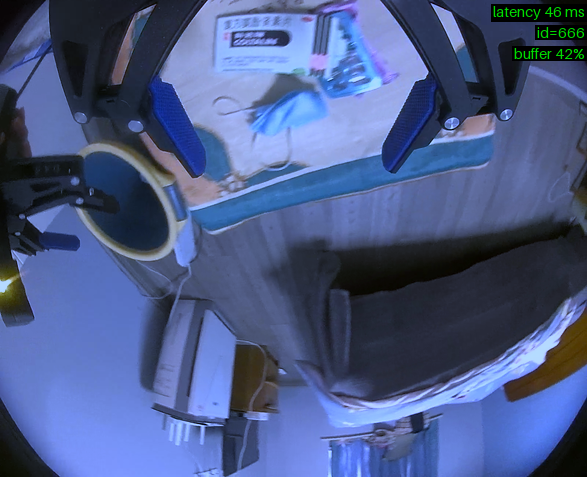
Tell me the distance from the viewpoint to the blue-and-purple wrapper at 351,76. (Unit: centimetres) around 19.1 cm
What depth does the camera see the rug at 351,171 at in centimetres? around 28.8 cm
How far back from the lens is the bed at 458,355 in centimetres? around 48.5 cm
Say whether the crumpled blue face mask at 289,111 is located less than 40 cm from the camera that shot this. yes
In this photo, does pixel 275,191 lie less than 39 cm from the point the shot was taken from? yes
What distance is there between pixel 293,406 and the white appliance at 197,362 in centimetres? around 237.2 cm
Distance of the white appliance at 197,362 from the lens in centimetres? around 78.4 cm
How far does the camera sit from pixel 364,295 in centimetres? around 66.8 cm
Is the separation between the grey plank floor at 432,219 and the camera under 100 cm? yes
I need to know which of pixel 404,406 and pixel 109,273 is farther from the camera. pixel 109,273
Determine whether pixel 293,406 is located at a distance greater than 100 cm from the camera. yes
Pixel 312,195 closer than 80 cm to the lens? yes
